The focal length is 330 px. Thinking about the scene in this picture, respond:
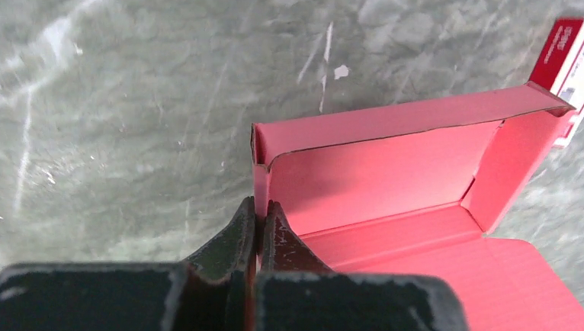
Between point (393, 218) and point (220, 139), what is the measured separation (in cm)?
10.6

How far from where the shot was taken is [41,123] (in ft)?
0.431

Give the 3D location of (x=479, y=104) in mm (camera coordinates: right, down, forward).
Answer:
(76, -25, 136)

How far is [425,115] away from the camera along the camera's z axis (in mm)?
129

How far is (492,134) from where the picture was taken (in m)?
0.166

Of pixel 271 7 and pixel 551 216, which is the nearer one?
pixel 271 7

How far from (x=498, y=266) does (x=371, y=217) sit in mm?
69

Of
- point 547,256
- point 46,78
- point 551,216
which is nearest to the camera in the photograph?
point 46,78

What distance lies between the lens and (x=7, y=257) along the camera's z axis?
0.487ft

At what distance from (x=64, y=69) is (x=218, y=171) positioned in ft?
0.253

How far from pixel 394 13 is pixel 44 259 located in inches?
8.17

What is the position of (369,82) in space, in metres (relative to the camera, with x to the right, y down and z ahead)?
(0.039, -0.042, 0.169)

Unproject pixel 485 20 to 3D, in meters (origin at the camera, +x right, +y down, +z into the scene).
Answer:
(0.101, -0.076, 0.175)

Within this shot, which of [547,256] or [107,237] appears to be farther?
[547,256]

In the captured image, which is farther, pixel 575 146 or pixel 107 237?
pixel 575 146

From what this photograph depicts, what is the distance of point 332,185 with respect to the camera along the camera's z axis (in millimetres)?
164

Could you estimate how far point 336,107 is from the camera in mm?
169

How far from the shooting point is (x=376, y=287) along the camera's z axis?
33 mm

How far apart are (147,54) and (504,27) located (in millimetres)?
182

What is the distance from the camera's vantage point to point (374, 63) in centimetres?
16.6

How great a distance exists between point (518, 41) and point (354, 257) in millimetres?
150

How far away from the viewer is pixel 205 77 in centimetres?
14.4

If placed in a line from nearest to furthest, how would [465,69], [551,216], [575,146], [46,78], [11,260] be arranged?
[46,78] < [11,260] < [465,69] < [575,146] < [551,216]
